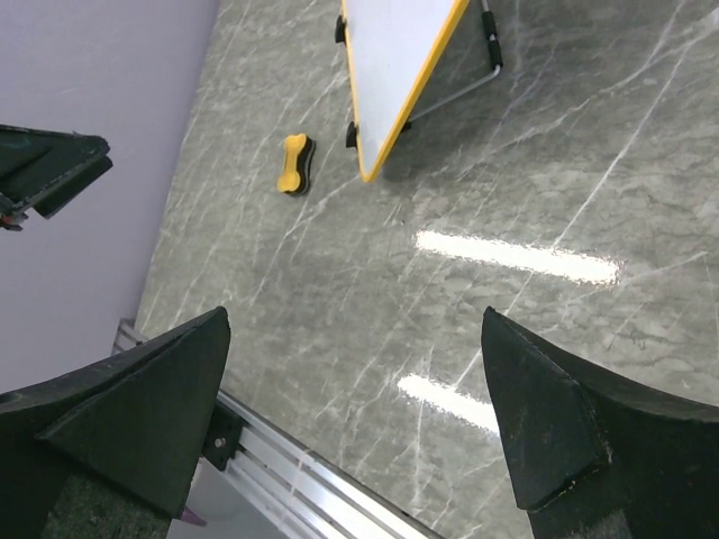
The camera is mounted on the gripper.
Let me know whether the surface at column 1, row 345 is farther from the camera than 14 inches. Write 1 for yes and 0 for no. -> 1
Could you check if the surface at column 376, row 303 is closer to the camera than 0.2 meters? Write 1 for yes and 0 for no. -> 0
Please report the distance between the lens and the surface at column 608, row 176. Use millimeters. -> That's 332 millimeters.
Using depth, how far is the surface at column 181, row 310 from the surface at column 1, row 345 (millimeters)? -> It's about 280 millimeters.
